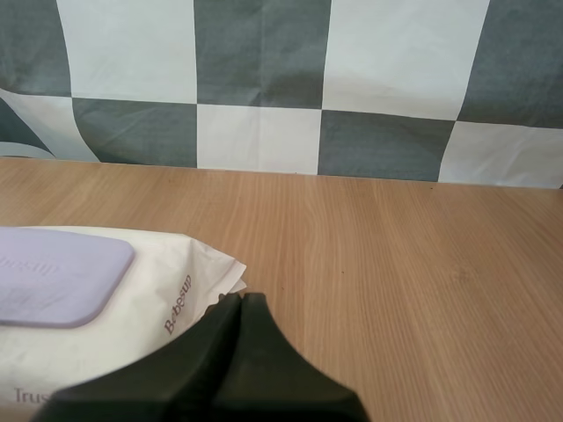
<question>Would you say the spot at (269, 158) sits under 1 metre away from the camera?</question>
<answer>yes</answer>
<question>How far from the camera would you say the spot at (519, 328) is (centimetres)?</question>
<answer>about 25.4 centimetres</answer>
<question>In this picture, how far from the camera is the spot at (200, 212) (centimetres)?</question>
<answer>about 36.4 centimetres</answer>
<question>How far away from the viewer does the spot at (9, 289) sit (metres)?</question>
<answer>about 0.173 metres</answer>
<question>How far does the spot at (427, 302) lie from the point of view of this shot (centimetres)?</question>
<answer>about 27.1 centimetres</answer>
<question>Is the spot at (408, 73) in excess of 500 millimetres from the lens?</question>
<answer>no</answer>
